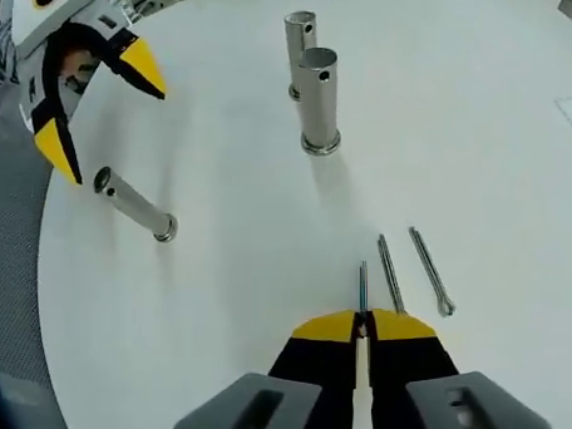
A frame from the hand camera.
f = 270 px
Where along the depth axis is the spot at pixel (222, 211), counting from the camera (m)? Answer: 0.158 metres.
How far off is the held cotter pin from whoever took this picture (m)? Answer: 0.126 metres.
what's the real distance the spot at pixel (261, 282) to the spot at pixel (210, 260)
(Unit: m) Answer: 0.033 metres.
